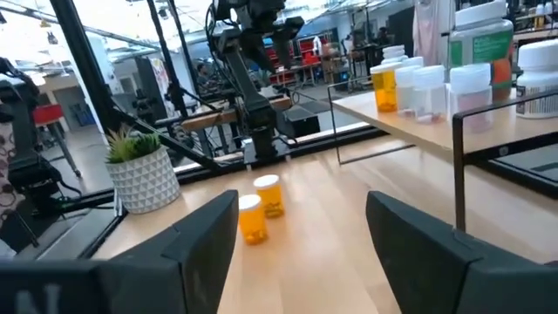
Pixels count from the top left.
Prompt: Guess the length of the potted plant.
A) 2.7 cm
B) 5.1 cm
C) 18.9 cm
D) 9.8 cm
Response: C)

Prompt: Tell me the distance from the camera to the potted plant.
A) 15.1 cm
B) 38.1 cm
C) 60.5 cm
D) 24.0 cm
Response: C)

